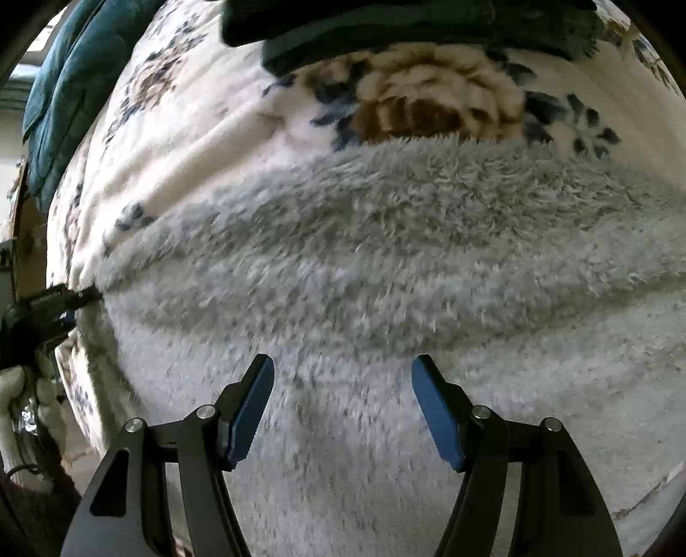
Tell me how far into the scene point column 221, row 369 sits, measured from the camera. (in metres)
0.117 metres

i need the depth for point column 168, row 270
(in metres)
0.133 metres

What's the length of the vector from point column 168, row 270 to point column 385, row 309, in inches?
5.1 inches

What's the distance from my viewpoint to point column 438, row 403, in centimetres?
7.4 centimetres

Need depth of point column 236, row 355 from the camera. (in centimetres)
11.7 centimetres

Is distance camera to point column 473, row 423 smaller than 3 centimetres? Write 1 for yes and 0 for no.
0

